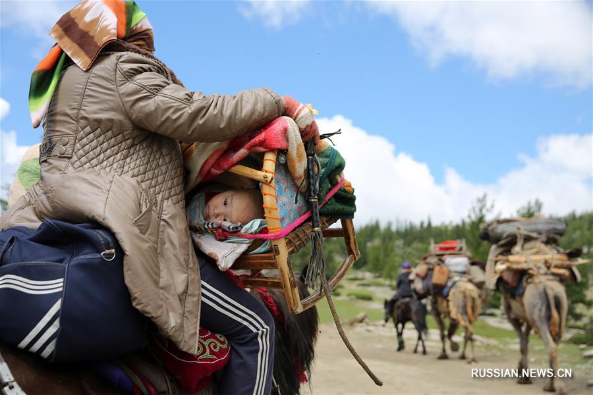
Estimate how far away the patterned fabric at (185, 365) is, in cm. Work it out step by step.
Opposite edges: (151, 347), (230, 347)
Actual size ≈ 32.1 cm
Size in pixels = 230 - 151 = 79 px
Focal length ≈ 500 px
Distance = focal length · actual size / size in pixels = 500 · 32.1 / 79 = 203.2 cm
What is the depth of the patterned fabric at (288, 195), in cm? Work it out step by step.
Opposite edges: (279, 162), (293, 221)
Actual size ≈ 25.6 cm
Size in pixels = √((293 - 279)² + (221 - 162)²) = 61 px
Distance = focal length · actual size / size in pixels = 500 · 25.6 / 61 = 209.8 cm
